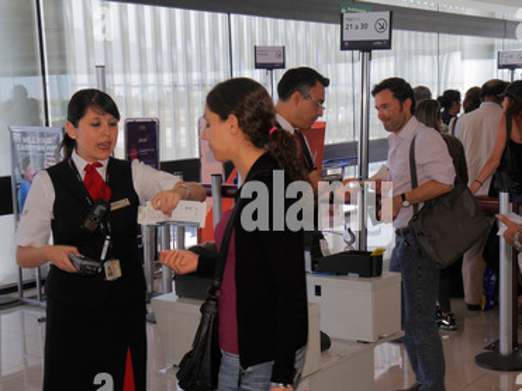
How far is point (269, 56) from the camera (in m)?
8.117
